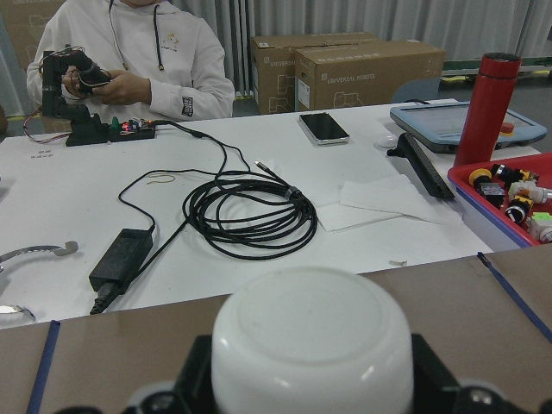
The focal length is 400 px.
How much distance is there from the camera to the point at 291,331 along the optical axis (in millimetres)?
114

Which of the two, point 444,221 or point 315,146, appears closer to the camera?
point 444,221

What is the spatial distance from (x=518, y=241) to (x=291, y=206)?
0.346 metres

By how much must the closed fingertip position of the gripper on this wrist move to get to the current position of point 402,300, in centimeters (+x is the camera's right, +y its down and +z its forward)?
(11.8, 4.2, 26.4)

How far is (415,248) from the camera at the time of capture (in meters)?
0.605

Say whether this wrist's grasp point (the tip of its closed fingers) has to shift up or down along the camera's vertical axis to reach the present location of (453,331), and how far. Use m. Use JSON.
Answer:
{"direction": "down", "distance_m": 0.065}

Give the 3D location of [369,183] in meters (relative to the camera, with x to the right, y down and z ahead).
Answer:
(0.168, -0.040, 0.756)

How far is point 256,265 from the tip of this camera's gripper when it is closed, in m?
0.424

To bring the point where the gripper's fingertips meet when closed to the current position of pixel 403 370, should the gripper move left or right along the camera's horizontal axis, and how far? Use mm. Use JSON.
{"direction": "right", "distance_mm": 24}

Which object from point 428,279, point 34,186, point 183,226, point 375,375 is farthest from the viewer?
point 34,186

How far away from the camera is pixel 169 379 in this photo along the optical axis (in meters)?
0.352

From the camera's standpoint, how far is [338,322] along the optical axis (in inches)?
4.63

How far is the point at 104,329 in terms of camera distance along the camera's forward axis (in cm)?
39.6

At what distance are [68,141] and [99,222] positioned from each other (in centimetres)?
34.3

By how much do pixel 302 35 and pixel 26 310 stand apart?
2857mm

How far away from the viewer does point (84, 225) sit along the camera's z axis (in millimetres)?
658

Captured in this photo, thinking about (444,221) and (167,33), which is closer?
(444,221)

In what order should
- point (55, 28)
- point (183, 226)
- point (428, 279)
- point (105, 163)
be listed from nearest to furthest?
point (428, 279), point (183, 226), point (105, 163), point (55, 28)

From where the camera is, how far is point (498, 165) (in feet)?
2.379

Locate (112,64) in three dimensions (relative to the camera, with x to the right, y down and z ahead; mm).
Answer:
(-489, -407, 1157)

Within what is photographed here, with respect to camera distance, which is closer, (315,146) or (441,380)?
(441,380)

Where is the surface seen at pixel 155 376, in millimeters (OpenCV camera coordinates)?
(-111, 153, 354)

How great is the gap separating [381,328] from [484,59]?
2.334 ft

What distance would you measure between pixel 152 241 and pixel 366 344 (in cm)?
54.5

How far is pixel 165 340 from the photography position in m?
0.386

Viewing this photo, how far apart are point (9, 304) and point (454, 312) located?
0.545 meters

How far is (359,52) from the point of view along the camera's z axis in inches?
99.27
